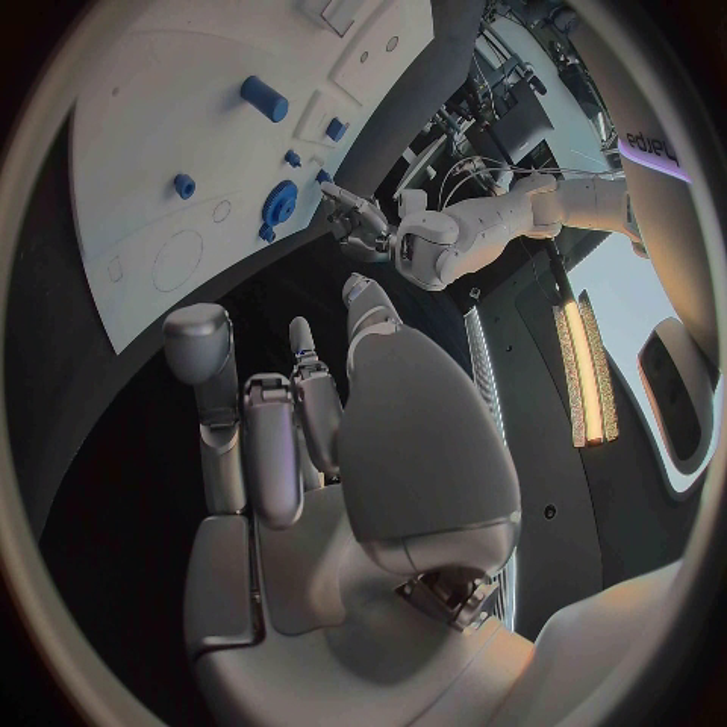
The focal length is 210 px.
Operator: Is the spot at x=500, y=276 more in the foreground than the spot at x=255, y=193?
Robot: No
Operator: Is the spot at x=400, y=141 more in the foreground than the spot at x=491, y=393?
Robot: Yes
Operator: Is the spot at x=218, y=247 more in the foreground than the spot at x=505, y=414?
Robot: Yes
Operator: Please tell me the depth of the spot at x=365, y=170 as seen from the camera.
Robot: ~436 millimeters
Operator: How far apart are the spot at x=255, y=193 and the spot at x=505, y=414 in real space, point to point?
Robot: ~1704 millimeters
